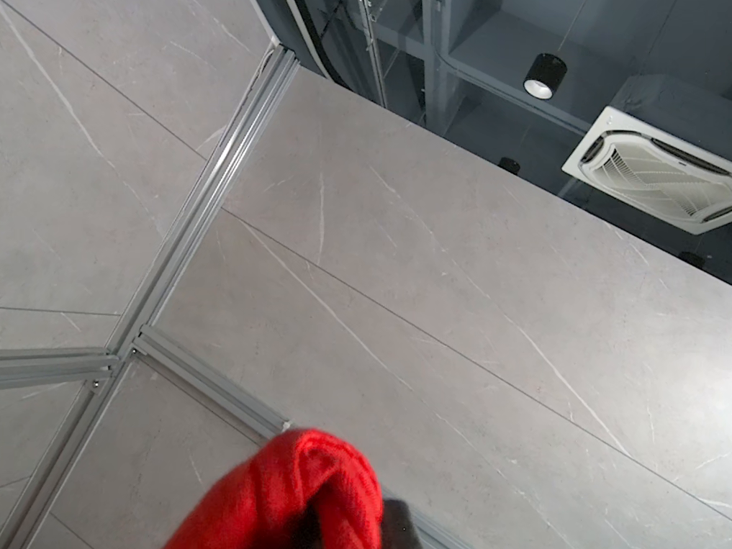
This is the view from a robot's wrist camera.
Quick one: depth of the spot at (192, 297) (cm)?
75.1 centimetres
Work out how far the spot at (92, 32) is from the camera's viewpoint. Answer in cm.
46.0 centimetres
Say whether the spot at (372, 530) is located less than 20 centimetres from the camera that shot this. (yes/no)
Yes
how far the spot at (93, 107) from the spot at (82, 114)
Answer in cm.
1.4 centimetres
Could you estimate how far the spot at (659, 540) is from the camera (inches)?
24.4 inches
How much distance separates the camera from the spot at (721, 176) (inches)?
99.8 inches
